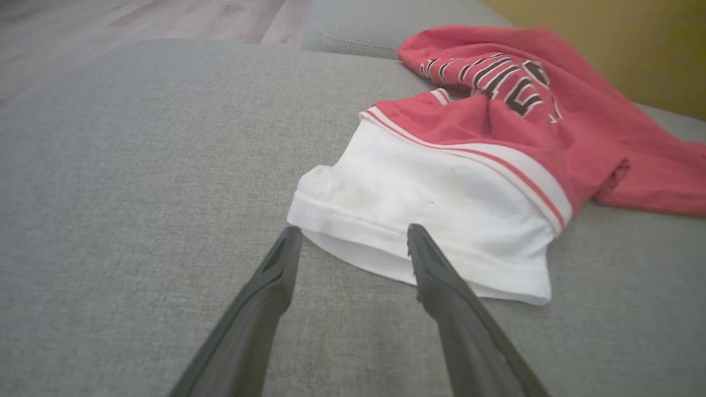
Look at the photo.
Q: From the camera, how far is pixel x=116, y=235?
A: Close to 5.1 in.
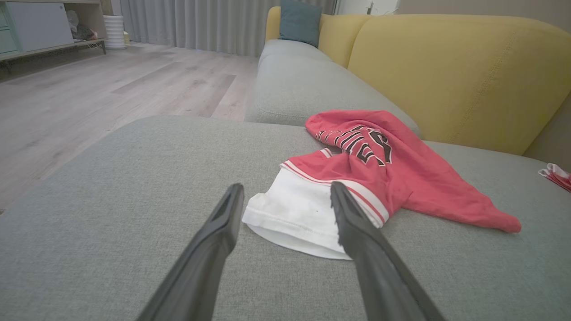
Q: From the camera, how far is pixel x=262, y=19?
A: Close to 128.7 in.
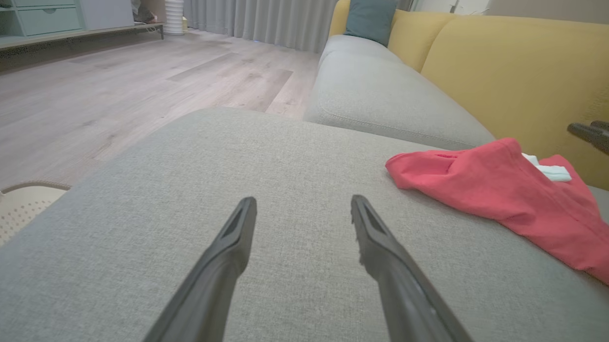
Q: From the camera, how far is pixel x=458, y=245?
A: Close to 9.5 in.
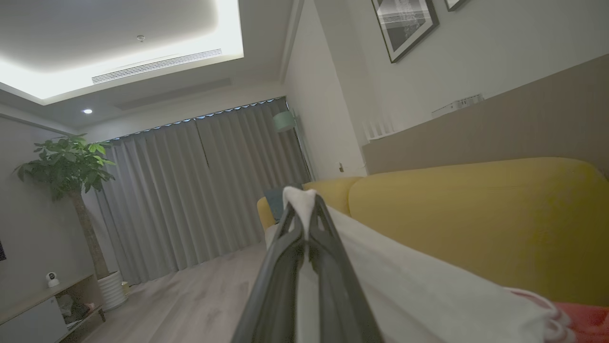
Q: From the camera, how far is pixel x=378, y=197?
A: Close to 46.2 in.
